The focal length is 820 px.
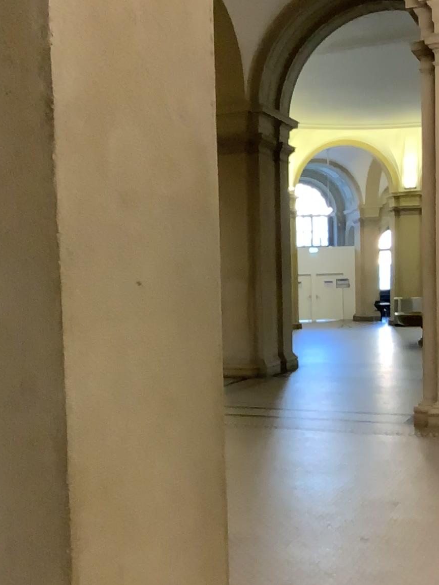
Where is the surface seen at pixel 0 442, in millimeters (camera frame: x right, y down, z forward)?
(-379, 260, 1402)

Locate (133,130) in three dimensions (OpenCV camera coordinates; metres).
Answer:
(-0.16, -0.31, 1.59)

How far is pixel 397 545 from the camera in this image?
4790 mm

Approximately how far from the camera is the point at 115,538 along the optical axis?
1.50m

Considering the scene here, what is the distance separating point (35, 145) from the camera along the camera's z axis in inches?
53.5

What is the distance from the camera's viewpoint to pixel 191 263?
1.77 meters

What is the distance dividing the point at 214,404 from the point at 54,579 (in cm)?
61

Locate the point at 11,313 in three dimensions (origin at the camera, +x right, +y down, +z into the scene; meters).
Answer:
(-0.35, 0.04, 1.39)

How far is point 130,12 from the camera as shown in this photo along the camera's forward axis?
1.59 m

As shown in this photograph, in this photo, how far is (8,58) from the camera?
1.38 metres

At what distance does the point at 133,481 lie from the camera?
1.56 m

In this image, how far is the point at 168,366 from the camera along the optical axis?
1694 millimetres

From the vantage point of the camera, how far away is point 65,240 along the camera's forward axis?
1361 mm
